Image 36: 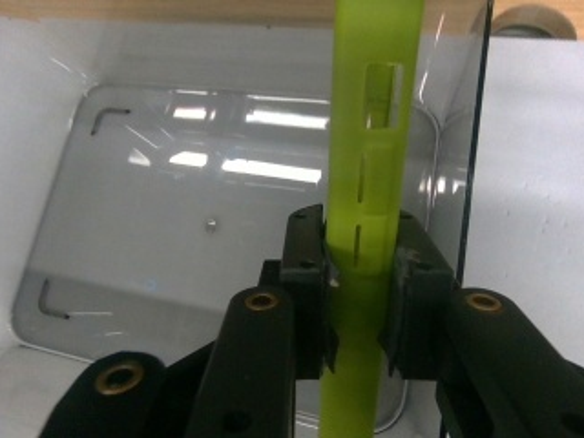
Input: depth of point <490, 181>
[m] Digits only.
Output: 0.192
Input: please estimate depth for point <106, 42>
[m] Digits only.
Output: 0.267
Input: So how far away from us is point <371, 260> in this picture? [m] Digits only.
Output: 0.084
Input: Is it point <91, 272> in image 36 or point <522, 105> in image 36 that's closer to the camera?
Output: point <522, 105> in image 36
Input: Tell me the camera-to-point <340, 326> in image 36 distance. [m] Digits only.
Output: 0.089
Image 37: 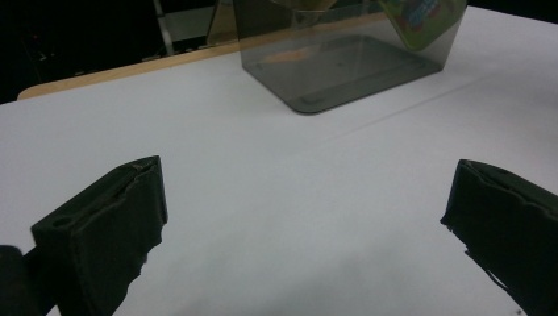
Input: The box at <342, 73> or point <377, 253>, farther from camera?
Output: box at <342, 73>
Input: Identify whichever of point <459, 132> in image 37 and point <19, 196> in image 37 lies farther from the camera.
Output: point <459, 132> in image 37
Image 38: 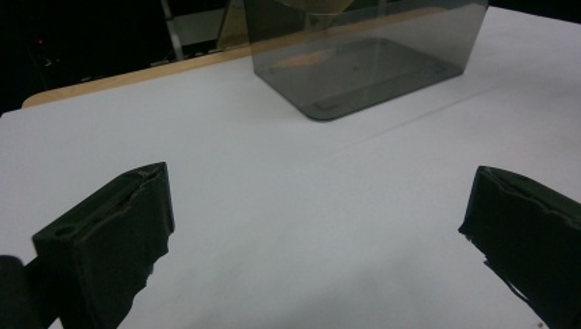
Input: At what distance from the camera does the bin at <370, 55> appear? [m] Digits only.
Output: 0.271
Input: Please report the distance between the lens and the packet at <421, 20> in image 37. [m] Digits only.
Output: 0.292
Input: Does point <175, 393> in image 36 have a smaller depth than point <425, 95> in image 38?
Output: yes
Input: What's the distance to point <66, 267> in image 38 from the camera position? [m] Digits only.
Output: 0.055
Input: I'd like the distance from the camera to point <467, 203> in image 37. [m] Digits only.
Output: 0.079
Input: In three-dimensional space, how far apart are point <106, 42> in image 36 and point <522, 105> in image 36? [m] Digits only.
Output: 0.258
